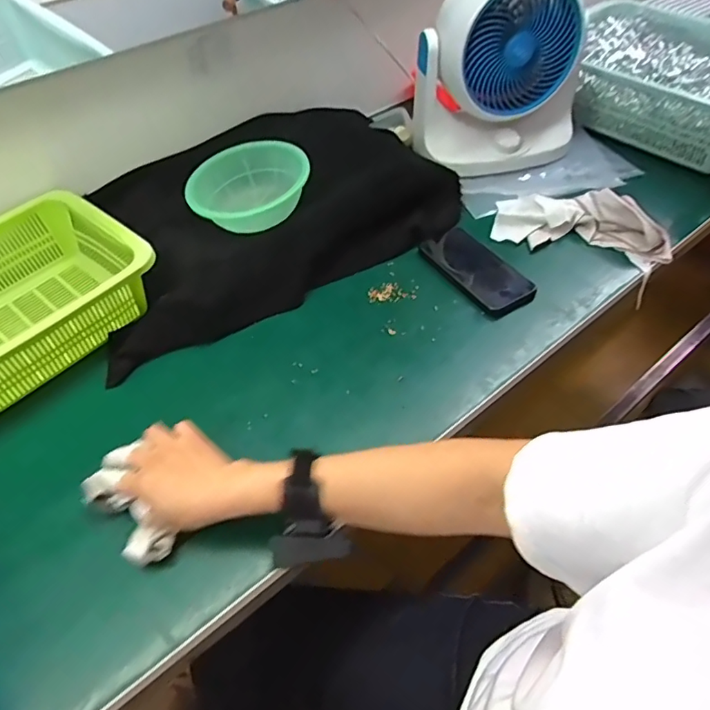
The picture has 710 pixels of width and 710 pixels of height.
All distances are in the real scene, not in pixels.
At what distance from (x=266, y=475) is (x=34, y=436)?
0.978 ft

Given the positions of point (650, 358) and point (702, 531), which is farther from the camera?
point (650, 358)

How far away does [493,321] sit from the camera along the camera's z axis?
65.7 cm

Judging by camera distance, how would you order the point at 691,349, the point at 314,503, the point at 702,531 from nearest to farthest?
the point at 702,531, the point at 314,503, the point at 691,349

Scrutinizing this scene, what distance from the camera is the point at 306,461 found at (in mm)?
457

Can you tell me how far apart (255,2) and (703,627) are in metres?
1.385

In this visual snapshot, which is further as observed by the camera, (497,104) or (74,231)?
(497,104)

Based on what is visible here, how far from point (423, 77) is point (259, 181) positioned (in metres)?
0.295

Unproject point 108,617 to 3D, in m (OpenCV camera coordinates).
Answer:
(-0.208, 0.221, 0.454)

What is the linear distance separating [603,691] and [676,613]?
4.7cm

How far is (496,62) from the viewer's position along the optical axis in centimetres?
77.3

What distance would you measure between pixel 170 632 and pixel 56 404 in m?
0.300

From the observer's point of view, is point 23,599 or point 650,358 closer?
point 23,599

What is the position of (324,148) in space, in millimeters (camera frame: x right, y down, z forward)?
(-41, -277, 724)

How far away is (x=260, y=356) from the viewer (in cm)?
63.0

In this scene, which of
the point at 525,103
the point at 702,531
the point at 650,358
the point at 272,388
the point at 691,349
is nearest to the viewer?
the point at 702,531

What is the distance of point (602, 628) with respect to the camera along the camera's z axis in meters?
0.246

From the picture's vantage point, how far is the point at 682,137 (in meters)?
0.842

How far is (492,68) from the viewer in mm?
780

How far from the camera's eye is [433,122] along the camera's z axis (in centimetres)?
84.0

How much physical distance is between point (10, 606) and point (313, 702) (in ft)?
1.035

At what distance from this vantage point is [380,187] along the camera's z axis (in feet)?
2.410

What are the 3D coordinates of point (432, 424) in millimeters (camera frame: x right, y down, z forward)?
(81, 73, 565)
